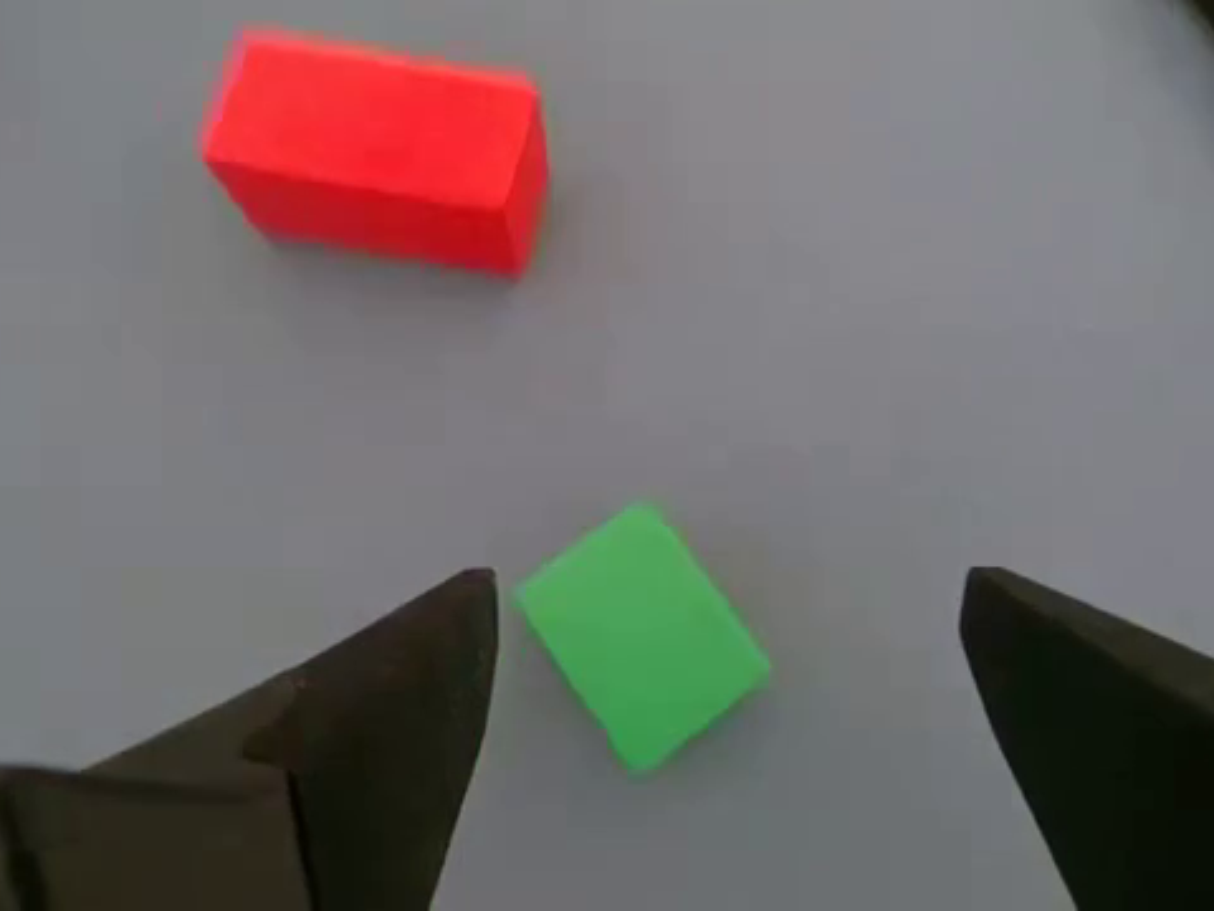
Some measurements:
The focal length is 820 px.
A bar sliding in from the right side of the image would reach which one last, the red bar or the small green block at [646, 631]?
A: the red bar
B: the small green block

A

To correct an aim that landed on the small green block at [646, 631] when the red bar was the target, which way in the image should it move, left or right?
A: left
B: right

A

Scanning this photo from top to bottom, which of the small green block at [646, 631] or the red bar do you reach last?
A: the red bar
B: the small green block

B

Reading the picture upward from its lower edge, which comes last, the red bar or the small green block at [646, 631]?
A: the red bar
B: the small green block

A

